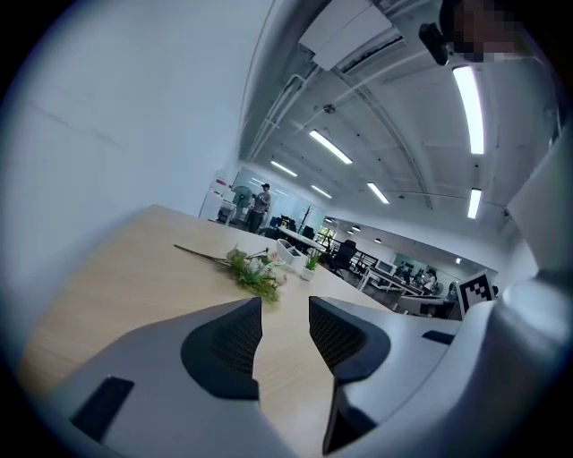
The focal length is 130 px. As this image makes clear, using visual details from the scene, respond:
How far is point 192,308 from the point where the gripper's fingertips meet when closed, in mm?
196

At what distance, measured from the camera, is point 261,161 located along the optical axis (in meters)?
4.882

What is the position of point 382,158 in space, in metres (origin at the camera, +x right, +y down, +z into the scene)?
(2.629, -1.969, 2.942)

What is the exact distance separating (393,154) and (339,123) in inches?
60.47

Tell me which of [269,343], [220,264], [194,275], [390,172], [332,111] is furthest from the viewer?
[390,172]

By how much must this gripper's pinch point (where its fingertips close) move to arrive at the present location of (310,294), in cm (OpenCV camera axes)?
(7.5, 15.8, 31.3)

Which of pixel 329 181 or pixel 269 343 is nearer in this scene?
pixel 269 343

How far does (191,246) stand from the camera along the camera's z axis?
0.380m

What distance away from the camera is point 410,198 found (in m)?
3.614

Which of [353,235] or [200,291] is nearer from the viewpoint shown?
[200,291]

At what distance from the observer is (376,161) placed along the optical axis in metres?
3.177

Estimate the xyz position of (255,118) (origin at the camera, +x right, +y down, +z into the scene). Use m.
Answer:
(-0.764, -2.915, 2.855)

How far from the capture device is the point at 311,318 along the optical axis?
3.67 inches

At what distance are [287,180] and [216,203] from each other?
342.3cm

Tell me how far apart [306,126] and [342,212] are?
125.63 inches

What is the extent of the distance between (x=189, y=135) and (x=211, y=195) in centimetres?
166.1

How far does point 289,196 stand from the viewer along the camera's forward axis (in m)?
5.026

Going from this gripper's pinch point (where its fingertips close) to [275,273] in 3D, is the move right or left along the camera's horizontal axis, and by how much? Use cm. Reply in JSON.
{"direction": "left", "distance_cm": 3.4}

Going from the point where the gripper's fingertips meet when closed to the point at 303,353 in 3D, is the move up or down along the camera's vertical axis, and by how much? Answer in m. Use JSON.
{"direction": "down", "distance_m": 0.158}

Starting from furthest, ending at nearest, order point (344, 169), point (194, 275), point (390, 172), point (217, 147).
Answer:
point (344, 169)
point (390, 172)
point (217, 147)
point (194, 275)

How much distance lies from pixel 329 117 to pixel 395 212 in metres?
3.748

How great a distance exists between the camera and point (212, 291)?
251mm

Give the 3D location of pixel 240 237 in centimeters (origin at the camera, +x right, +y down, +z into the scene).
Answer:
(-25.0, 3.4, 73.3)

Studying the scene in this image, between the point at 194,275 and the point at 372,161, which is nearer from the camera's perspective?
the point at 194,275

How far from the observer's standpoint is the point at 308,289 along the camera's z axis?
0.460 meters

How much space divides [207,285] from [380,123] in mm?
3620

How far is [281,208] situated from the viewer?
4945 mm
